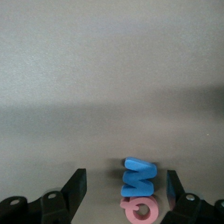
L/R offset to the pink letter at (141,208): Right: 1.4 cm.
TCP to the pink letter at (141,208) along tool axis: 1.8 cm.
